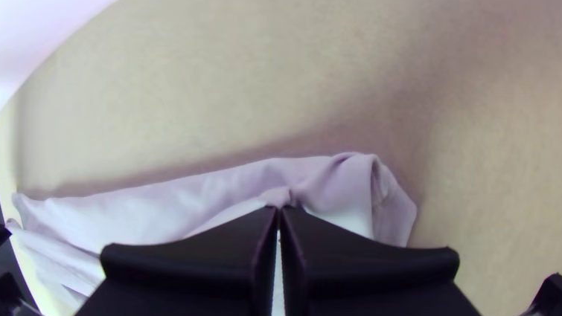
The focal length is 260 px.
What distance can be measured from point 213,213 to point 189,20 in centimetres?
13.0

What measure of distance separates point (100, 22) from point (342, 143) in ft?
0.805

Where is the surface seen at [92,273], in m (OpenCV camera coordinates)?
(-0.184, 0.118, 0.182)

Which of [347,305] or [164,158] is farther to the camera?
[164,158]

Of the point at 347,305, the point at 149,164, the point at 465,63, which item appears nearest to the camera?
the point at 347,305

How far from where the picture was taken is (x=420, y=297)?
36 mm

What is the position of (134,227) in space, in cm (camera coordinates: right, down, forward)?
(-10.5, 5.2, 15.8)

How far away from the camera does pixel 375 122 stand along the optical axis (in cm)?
13.1

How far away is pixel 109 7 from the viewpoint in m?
0.171

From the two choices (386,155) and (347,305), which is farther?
(386,155)

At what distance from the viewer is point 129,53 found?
16.8 centimetres

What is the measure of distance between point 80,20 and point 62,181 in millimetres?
187

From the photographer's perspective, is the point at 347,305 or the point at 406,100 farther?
the point at 406,100

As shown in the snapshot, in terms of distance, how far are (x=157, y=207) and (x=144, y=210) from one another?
1.4cm

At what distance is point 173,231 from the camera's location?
0.149 meters

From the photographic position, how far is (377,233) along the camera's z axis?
0.124 m

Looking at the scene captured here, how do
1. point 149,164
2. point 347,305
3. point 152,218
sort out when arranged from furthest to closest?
point 149,164 → point 152,218 → point 347,305

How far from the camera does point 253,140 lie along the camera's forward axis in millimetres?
150

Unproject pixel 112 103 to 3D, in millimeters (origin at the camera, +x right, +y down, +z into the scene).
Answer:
(-143, -44, 179)

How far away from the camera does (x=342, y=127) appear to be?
0.136 metres

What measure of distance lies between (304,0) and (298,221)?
0.125 metres

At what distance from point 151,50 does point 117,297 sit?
17.9cm

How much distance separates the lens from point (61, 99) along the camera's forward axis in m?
0.204
